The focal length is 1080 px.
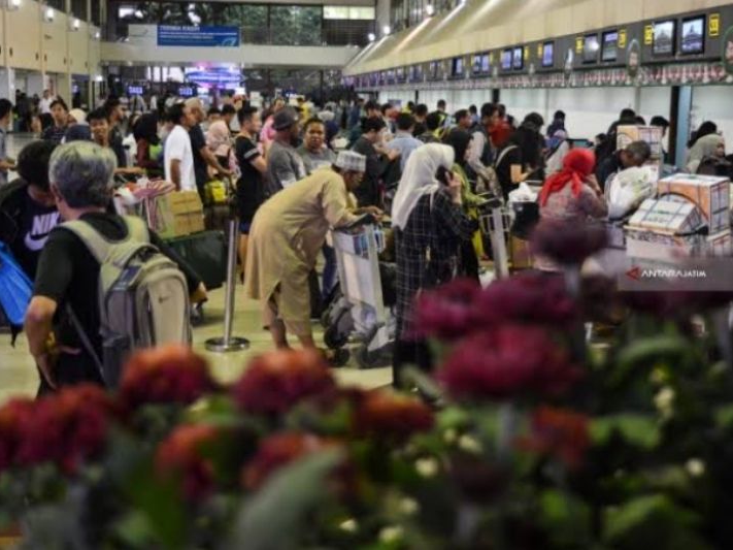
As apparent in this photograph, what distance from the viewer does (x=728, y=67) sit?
29.9 ft

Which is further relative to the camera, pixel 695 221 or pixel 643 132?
pixel 643 132

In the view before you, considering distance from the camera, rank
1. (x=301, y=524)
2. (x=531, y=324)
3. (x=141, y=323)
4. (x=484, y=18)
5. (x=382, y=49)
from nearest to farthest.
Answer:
(x=301, y=524) → (x=531, y=324) → (x=141, y=323) → (x=484, y=18) → (x=382, y=49)

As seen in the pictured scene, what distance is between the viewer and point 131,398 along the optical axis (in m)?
1.19

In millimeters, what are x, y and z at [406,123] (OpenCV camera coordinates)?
(391, -1475, 10497)

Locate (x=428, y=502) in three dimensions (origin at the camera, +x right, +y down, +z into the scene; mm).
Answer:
(61, 225, 1070)

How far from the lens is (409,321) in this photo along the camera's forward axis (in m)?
5.82

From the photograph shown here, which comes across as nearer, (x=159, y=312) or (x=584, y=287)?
(x=584, y=287)

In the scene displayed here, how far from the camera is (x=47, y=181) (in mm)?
4063

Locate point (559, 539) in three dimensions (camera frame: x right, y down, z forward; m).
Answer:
(0.19, 0.26, 1.05)

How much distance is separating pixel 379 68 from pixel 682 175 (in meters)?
27.9

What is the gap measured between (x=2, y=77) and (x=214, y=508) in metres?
30.7

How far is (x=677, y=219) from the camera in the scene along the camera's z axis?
237 inches

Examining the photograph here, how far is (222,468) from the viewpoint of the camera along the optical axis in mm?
1068

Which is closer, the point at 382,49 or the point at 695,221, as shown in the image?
the point at 695,221

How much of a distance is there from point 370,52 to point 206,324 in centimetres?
3150

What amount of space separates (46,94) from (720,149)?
71.1 ft

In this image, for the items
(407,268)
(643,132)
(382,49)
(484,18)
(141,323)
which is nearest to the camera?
(141,323)

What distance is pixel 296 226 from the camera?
21.5ft

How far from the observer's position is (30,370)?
7.04 metres

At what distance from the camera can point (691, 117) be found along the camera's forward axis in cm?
1183

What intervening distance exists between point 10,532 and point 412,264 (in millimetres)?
3507

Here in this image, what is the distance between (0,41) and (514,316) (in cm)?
2955
